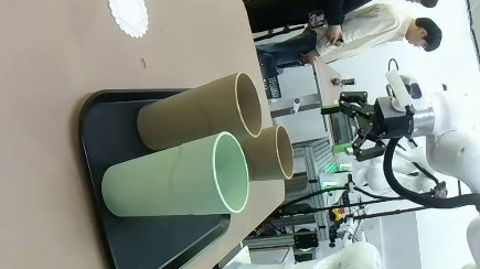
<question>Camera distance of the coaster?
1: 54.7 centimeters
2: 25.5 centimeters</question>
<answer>1</answer>
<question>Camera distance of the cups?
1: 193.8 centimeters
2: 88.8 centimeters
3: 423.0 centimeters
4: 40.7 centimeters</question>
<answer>4</answer>
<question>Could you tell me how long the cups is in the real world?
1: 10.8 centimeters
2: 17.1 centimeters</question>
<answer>2</answer>
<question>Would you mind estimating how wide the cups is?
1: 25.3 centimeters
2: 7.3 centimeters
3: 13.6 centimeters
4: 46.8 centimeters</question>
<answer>2</answer>
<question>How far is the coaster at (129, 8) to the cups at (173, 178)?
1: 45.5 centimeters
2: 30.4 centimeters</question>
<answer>2</answer>
